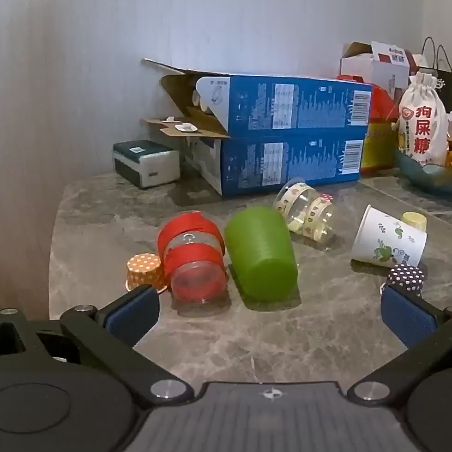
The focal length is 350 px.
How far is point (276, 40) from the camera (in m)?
0.787
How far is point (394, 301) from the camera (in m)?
0.118
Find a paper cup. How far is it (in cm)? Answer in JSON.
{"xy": [385, 242], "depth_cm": 37.1}
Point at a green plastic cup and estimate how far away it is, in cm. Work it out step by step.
Location: (257, 236)
Opposite edges: (249, 207), (273, 301)
Apparent size = √((273 − 249)² + (301 − 207)²) = 97 px
Physical size ≈ 10.3 cm
Distance = focal length × physical size ÷ apparent size = 350 × 10.3 ÷ 97 = 37.2 cm
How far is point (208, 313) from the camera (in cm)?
31.6
